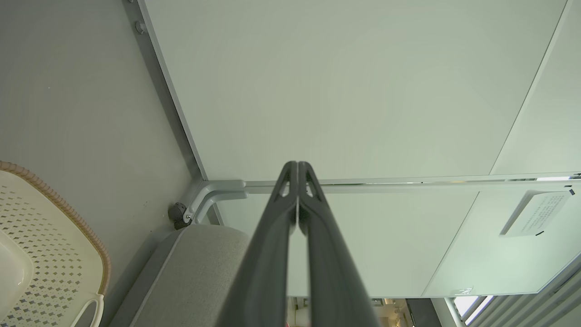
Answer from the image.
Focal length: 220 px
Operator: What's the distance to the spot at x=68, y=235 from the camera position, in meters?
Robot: 0.356
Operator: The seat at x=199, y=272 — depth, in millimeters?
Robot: 571
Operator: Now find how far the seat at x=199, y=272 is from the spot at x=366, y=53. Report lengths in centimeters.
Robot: 75.1
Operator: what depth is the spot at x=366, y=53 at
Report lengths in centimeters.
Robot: 62.9
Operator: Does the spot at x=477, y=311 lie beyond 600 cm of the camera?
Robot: No.
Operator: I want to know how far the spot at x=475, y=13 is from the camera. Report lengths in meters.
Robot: 0.553
